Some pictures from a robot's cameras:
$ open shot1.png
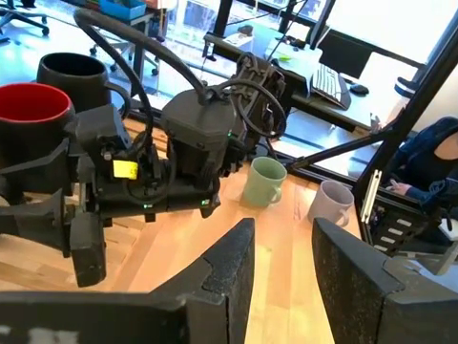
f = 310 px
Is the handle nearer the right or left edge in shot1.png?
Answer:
Left.
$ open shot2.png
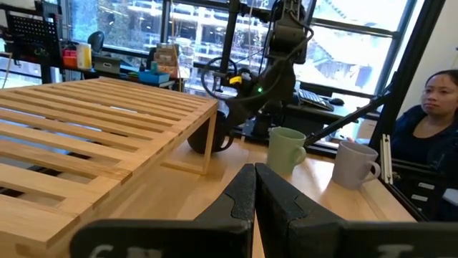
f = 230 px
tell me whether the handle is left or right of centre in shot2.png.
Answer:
Right.
